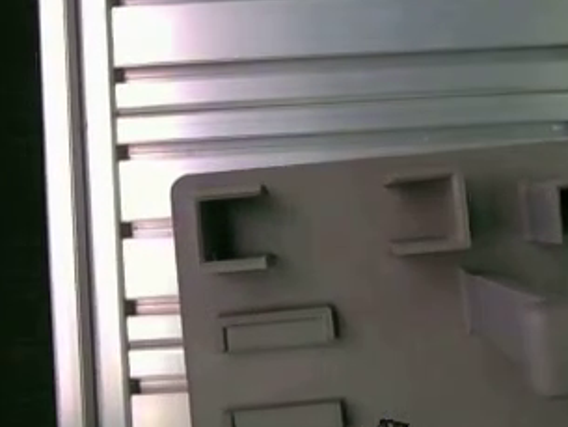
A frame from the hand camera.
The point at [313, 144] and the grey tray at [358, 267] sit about 0.067 m from each other.
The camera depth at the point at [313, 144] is 0.380 m.
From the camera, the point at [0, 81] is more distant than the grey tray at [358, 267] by 0.846 m.
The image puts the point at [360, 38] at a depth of 0.378 m.
